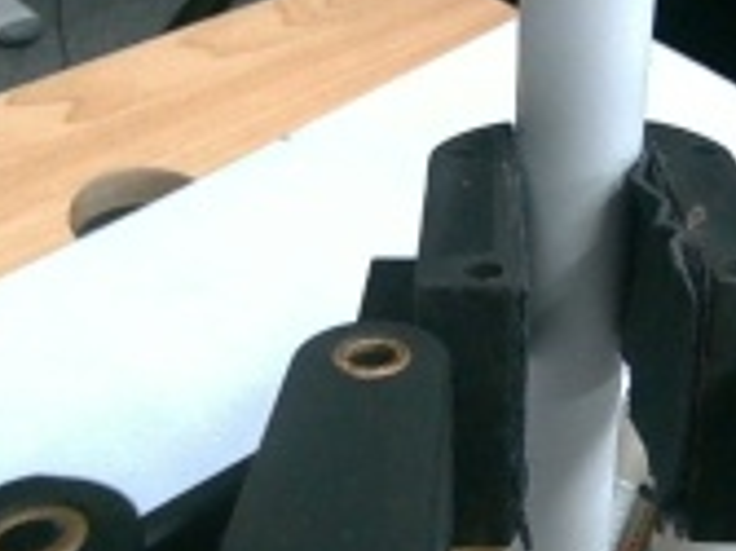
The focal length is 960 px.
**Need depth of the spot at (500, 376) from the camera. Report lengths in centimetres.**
7.9 centimeters.

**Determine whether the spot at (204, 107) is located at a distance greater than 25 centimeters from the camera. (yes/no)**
Yes.

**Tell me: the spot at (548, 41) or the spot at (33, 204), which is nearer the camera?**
The spot at (548, 41).

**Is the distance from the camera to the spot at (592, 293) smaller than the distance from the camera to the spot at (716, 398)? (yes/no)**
No.

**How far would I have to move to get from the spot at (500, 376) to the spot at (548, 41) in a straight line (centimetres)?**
3.4 centimeters.

